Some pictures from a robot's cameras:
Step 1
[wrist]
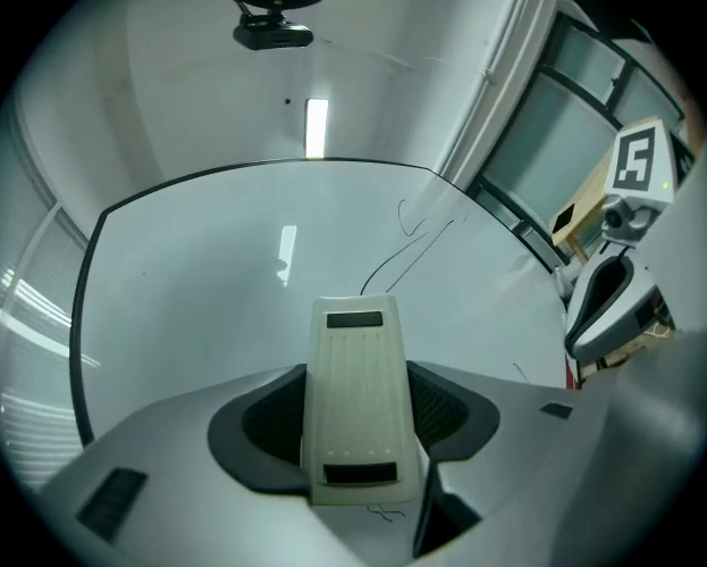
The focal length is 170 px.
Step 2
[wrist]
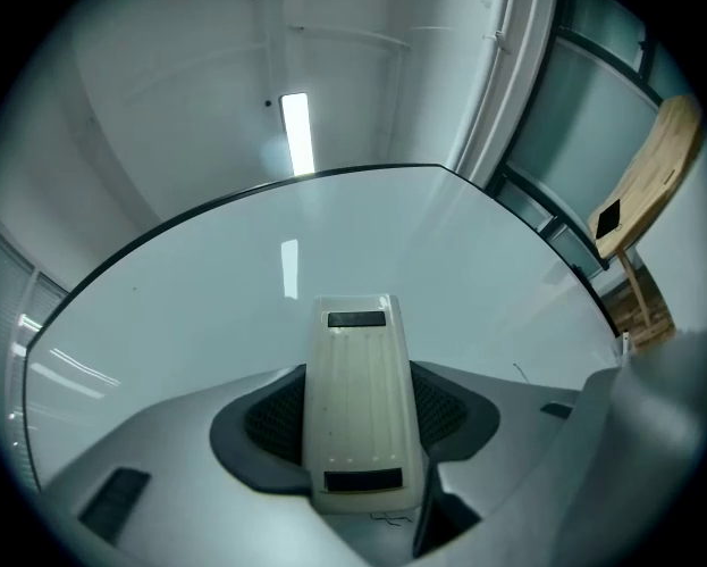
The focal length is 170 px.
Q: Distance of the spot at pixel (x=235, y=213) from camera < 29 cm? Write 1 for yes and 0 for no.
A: 1
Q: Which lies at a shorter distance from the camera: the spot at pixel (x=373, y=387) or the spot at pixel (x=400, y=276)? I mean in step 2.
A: The spot at pixel (x=373, y=387)
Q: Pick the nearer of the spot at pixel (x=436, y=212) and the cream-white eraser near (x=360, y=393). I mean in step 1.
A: The cream-white eraser near (x=360, y=393)
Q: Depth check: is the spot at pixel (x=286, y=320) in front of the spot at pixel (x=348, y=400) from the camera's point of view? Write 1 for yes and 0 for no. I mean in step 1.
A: 0
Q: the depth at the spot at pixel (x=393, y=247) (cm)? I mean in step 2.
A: 18.3 cm
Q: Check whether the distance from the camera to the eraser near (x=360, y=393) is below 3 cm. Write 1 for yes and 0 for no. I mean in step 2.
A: 0
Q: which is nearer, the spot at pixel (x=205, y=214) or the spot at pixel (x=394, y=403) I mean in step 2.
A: The spot at pixel (x=394, y=403)
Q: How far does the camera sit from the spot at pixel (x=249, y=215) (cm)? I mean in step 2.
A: 18.3 cm
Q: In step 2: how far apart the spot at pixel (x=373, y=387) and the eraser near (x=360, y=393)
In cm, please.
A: 0.7 cm
